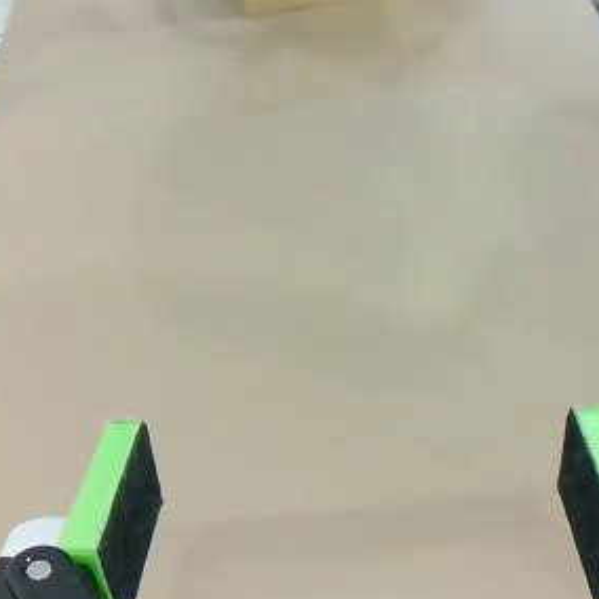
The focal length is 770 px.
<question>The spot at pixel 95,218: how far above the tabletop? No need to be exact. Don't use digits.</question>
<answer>Zero centimetres.</answer>
